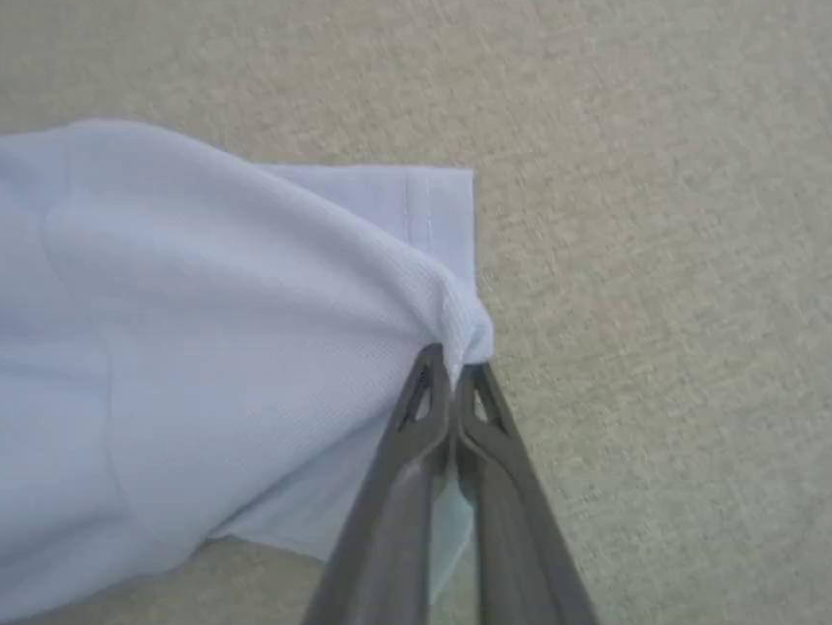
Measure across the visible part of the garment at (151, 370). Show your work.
Real size ≈ 11.7 cm
Edge pixels: (151, 127), (151, 571)
Apparent size = 571 - 127 = 444 px
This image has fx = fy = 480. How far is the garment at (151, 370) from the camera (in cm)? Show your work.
Distance = focal length · real size / apparent size = 480 · 11.7 / 444 = 12.6 cm
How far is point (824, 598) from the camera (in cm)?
11.6
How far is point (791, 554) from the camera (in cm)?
11.8
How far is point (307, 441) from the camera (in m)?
0.113
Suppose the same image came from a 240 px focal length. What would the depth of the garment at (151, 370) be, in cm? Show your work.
Distance = focal length · real size / apparent size = 240 · 11.7 / 444 = 6.3 cm
